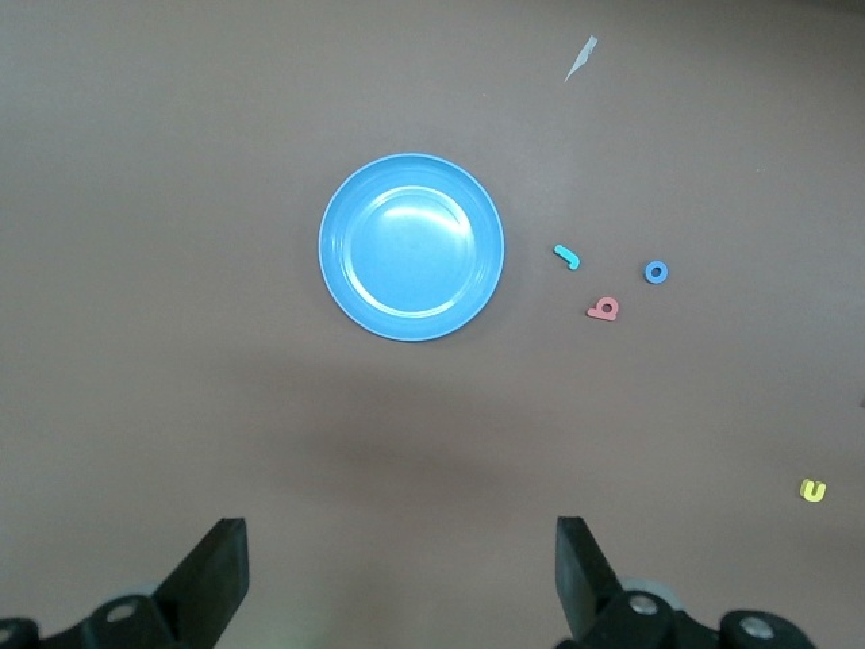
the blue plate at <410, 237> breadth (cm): 19.6
